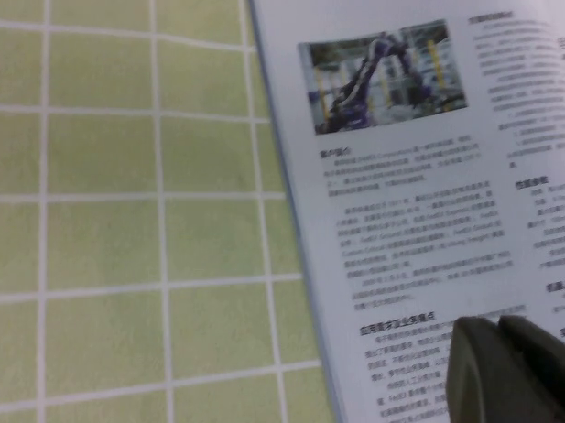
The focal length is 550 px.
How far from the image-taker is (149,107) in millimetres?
271

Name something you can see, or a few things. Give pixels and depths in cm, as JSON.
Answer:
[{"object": "book", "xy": [418, 201], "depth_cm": 28.8}]

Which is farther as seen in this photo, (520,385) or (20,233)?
(20,233)

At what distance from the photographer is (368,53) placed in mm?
316

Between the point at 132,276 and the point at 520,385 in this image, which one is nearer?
the point at 520,385

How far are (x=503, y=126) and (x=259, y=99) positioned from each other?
5.21 inches

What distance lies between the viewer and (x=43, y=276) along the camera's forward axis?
227 mm

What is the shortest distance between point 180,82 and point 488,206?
17.0 centimetres

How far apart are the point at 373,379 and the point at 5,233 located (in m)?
0.173

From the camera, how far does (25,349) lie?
216 millimetres

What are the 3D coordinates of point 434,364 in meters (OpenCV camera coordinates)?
(0.072, 0.073, 0.264)

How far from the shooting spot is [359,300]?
267 millimetres

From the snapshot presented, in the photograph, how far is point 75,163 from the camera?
0.816 ft

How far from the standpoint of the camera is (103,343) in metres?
0.225

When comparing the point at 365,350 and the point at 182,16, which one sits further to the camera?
the point at 182,16

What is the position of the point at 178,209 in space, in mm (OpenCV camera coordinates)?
(-48, -1, 256)

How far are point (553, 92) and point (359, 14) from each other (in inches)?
4.64

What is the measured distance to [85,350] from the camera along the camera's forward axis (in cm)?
22.2
